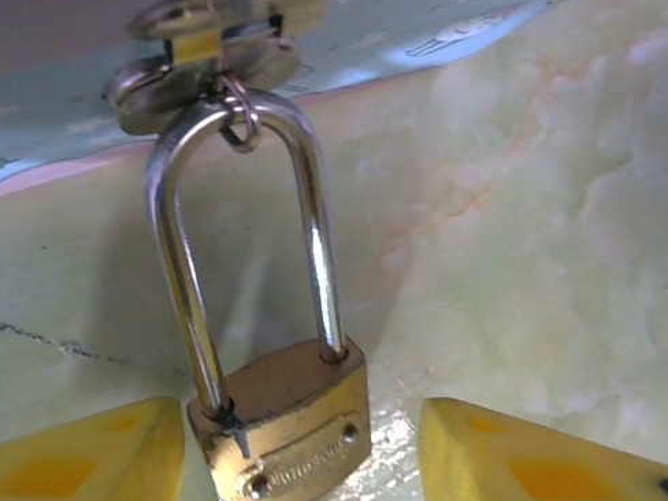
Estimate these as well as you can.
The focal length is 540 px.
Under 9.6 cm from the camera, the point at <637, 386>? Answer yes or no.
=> no
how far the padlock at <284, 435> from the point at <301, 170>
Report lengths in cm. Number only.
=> 4.2
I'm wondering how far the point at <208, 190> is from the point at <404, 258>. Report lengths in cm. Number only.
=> 4.5
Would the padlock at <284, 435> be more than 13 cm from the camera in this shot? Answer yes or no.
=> no
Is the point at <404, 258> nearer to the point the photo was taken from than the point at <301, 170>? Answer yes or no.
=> no
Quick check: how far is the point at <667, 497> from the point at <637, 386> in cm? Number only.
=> 9.3
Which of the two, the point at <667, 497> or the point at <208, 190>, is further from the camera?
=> point at <208, 190>
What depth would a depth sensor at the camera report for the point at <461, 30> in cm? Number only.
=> 8.9
